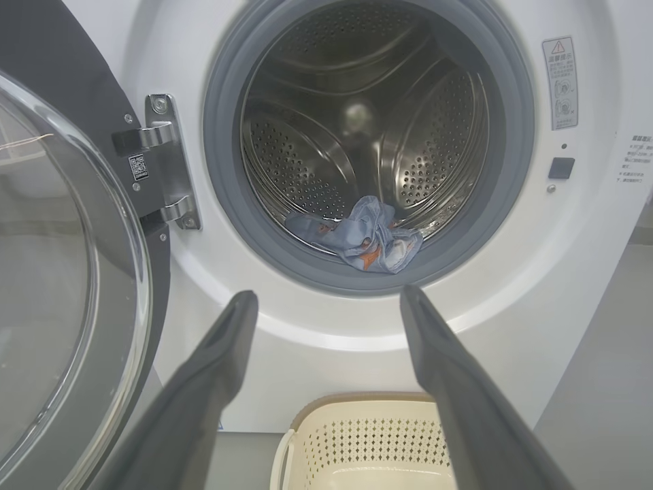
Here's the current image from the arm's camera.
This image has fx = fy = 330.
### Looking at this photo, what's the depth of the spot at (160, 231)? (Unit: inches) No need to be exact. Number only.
13

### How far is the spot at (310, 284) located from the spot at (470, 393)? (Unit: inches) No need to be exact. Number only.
14

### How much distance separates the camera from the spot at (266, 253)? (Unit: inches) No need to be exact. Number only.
16

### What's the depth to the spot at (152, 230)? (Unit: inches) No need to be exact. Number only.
13

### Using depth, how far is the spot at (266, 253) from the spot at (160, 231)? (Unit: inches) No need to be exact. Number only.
5

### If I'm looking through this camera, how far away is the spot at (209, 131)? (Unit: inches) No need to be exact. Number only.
14

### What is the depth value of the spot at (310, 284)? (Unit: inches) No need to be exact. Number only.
17

